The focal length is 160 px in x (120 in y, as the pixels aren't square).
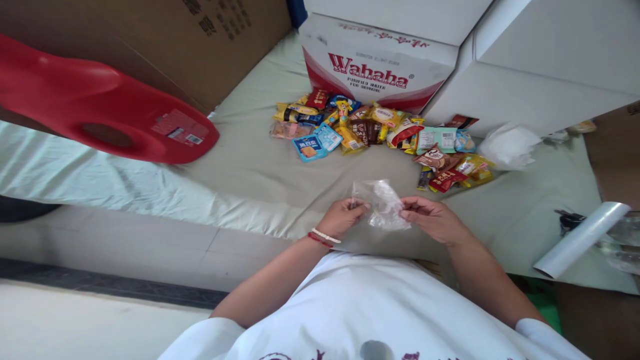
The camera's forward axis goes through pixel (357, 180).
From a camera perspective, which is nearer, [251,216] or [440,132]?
[251,216]

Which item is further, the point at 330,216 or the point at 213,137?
the point at 213,137

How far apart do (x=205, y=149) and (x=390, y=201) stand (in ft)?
1.580

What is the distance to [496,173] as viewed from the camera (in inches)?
17.46

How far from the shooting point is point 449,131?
43.5cm

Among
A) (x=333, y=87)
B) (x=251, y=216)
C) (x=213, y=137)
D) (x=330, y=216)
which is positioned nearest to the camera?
(x=330, y=216)

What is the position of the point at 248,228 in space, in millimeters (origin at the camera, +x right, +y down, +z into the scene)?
(-247, 145, 359)

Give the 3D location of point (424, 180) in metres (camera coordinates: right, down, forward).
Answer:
(0.178, 0.001, 0.419)

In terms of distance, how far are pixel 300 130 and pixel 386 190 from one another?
329 millimetres

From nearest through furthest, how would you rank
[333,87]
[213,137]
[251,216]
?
[251,216] < [213,137] < [333,87]

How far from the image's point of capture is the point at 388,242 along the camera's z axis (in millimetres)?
365

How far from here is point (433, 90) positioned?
0.385 meters

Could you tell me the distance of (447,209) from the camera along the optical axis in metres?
0.279

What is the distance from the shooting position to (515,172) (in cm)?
43.5

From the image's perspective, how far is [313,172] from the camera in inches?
16.13

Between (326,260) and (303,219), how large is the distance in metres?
0.139

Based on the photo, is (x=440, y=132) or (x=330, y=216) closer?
(x=330, y=216)

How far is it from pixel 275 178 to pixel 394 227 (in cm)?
31.5

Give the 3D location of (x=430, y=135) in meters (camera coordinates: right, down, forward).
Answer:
(0.197, -0.159, 0.426)

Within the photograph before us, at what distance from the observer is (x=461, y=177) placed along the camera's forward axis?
1.318 ft

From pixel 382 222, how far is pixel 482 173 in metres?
0.333

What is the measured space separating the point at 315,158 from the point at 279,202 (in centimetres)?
17.2

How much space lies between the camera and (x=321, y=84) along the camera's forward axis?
1.445 feet
